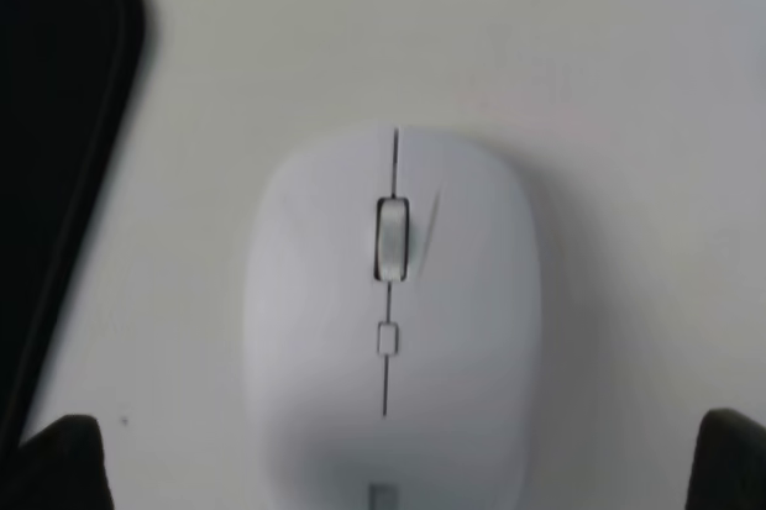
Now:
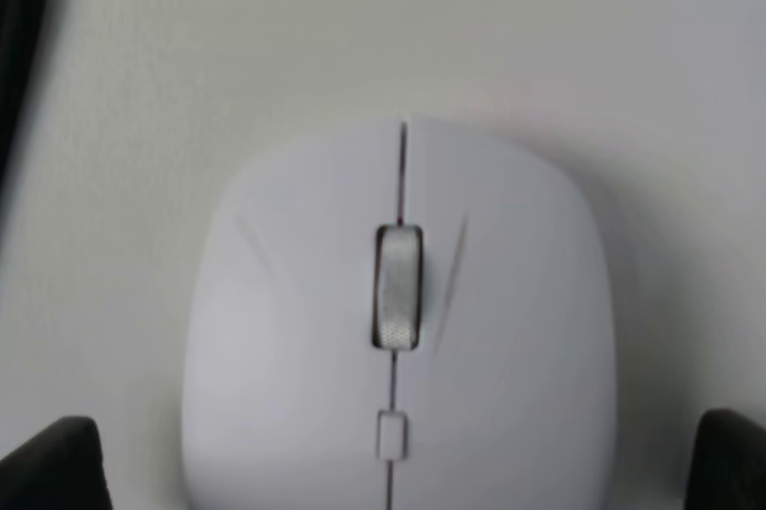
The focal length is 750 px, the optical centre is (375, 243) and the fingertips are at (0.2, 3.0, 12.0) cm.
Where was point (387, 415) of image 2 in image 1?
[384, 325]
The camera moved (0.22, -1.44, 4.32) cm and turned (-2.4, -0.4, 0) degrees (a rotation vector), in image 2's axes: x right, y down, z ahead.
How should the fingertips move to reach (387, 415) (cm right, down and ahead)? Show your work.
In image 1: (384, 325)
Lens distortion: small
With the camera's turn undone = (384, 325) rotated by (2.4, 0.4, 0) degrees = (389, 293)
Shift in y = 293 - 415 = -122 px
Pixels from centre = 293 - 243 = 50 px
Depth = (focal length * move down - pixels from centre * move ahead) / shift = (750 * (-1.44) - 50 * 4.32) / (-122) = (-1080 - 216) / (-122) = -1296 / (-122) = 10.6 cm
Right of the camera = (x - centre x) * depth / focal length = (387 - 375) * 10.6 / 750 = 0.2 cm
Down from the camera = (y - centre y) * depth / focal length = (415 - 243) * 10.6 / 750 = 2.4 cm
Offset = (right, down, depth) - fingertips = (0.2, 2.4, 10.6) - (0.2, 3.0, 12.0) = (0.0, -0.6, -1.4) cm
Would closing now pinch that exact spot? maybe
